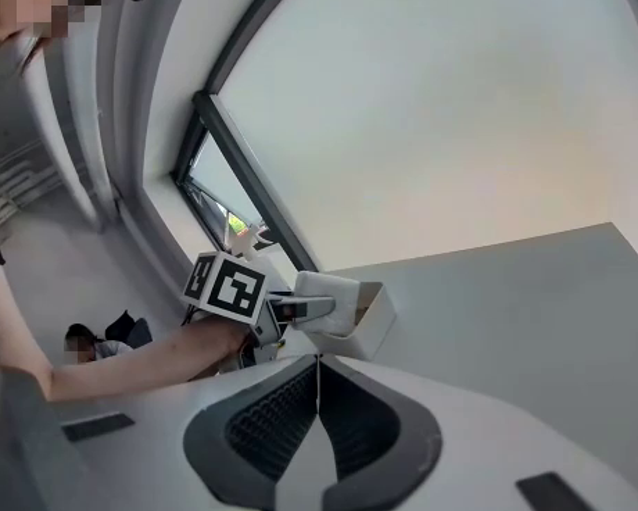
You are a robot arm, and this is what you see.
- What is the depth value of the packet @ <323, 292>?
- It's 0.318 m away.
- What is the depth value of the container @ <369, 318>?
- It's 0.301 m away.
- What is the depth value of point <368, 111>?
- It's 0.639 m away.
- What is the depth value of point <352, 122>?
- It's 0.693 m away.
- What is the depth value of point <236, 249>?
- It's 0.473 m away.
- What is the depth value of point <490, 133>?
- It's 0.463 m away.
